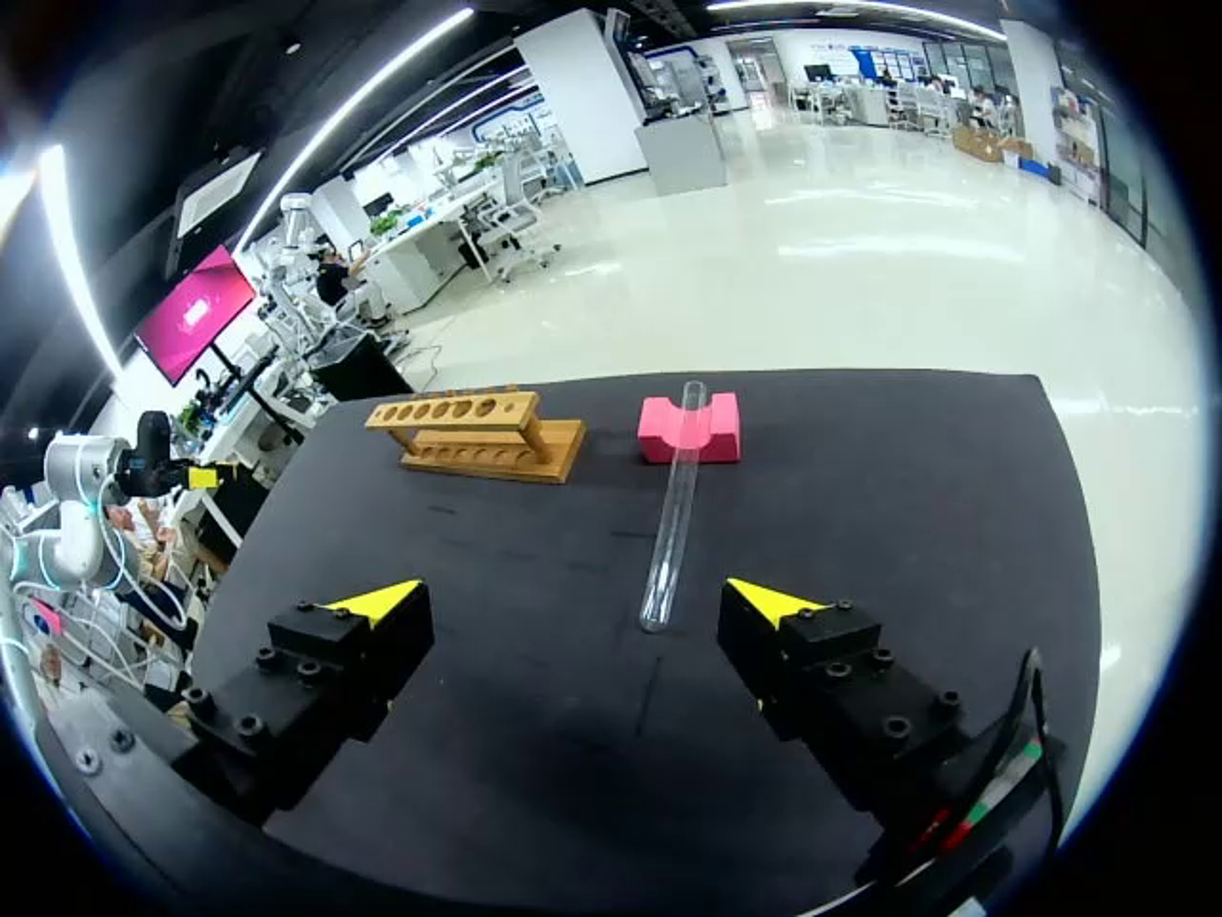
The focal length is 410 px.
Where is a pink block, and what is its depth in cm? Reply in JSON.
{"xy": [659, 428], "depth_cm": 32.1}
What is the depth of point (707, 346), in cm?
165.3
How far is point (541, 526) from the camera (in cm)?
34.5
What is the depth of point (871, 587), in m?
0.21
